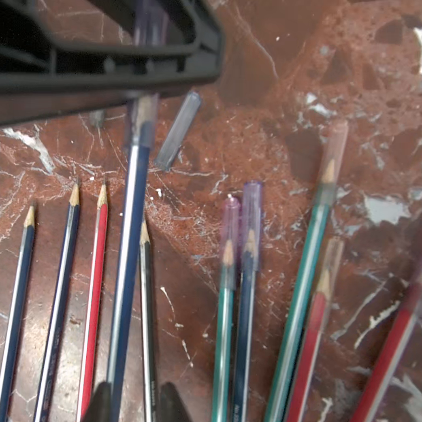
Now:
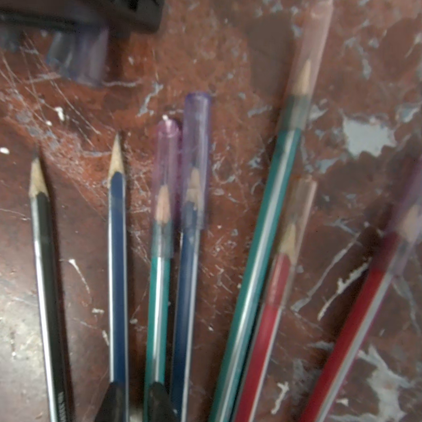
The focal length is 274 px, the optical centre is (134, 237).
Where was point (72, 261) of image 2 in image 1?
[162, 288]
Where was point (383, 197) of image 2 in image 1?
[403, 254]
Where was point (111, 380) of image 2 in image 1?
[186, 378]
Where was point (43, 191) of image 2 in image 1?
[148, 241]
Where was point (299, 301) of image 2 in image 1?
[337, 332]
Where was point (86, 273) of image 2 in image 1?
[171, 298]
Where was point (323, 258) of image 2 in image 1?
[355, 299]
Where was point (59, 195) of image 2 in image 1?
[156, 243]
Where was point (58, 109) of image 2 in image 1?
[158, 189]
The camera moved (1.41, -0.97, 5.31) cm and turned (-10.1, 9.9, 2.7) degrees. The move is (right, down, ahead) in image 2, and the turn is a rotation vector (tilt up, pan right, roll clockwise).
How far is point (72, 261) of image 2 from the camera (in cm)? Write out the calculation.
In image 1: (162, 288)
Lens distortion: small
Without the rotation = (162, 288) rotated by (10.1, -9.9, -2.7) degrees = (116, 239)
Parallax in x = 116 - 72 = 44 px
Pixels from centre = 116 - 134 = -18 px
Depth = (focal length * move right - pixels from centre * move ahead) / parallax = (274 * 1.41 - (-18) * 5.31) / 44 = (386.34 - (-95.58)) / 44 = 481.92 / 44 = 11.0 cm
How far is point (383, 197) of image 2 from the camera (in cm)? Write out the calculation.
In image 1: (403, 254)
Lens distortion: small
Without the rotation = (403, 254) rotated by (10.1, -9.9, -2.7) degrees = (324, 196)
Parallax in x = 324 - 383 = -59 px
Pixels from centre = 324 - 134 = 190 px
Depth = (focal length * move right - pixels from centre * move ahead) / parallax = (274 * 1.41 - 190 * 5.31) / (-59) = (386.34 - 1008.9) / (-59) = -622.56 / (-59) = 10.6 cm
